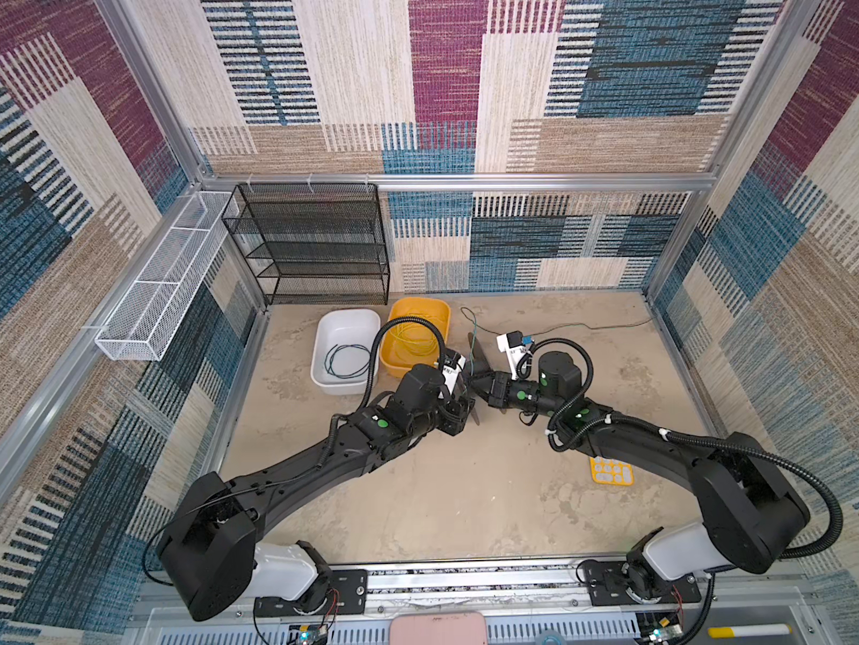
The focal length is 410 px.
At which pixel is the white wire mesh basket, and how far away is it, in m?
(140, 327), 0.710 m
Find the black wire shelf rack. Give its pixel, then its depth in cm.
(306, 242), 112.3 cm
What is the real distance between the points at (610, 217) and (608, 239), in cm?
7.3
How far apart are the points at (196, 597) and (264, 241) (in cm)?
87.6
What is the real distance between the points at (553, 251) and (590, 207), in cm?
16.2
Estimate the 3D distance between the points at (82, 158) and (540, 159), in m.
0.878
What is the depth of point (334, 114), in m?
0.864
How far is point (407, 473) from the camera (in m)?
0.889
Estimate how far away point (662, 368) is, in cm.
107.8
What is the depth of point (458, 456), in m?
0.916
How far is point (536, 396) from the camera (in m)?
0.727
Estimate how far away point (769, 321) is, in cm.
83.4
